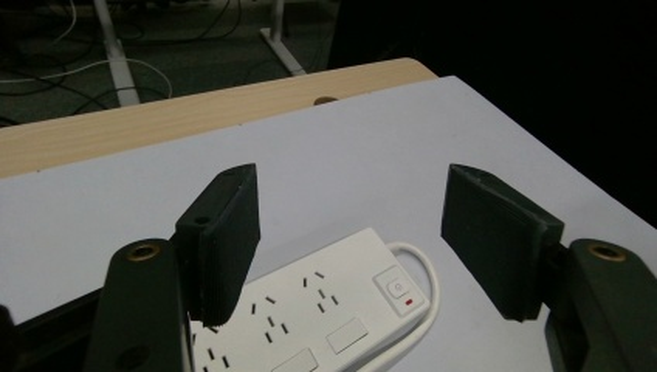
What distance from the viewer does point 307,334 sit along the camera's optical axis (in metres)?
0.239

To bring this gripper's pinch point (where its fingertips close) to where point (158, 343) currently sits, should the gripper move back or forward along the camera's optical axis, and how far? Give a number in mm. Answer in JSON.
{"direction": "back", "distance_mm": 63}

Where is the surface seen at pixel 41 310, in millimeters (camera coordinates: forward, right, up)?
(235, -203, -88)

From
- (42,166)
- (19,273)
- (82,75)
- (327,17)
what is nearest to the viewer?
(19,273)

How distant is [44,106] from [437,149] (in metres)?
1.451

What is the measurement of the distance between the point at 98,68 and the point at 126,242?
1488mm

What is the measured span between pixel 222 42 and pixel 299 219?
5.554 ft

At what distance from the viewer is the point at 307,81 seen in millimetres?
519

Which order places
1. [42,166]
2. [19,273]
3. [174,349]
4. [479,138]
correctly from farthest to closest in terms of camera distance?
[479,138] → [42,166] → [19,273] → [174,349]

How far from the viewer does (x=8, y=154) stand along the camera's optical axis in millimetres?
337

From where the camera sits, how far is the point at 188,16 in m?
1.840

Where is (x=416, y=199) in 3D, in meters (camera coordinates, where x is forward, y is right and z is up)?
(0.378, 0.098, -0.014)

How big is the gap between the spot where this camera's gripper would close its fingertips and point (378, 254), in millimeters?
189

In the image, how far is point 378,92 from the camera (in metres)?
0.498

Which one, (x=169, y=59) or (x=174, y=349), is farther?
(x=169, y=59)

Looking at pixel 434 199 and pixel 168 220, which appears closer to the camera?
pixel 168 220

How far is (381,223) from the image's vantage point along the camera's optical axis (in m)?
0.346

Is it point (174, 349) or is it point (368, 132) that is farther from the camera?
point (368, 132)

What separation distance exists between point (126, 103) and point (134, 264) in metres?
1.476

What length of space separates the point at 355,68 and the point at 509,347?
0.454m

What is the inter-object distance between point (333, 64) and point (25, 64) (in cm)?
124.4

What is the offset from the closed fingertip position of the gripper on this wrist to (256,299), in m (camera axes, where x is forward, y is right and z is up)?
(0.134, -0.063, -0.076)

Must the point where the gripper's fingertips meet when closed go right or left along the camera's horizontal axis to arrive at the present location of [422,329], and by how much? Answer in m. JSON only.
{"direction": "right", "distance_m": 0.067}

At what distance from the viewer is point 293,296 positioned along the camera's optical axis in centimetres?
25.4

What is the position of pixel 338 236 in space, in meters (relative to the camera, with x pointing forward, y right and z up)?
(0.326, 0.010, -0.048)

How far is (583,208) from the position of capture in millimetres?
428

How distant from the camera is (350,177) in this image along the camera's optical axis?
0.378m
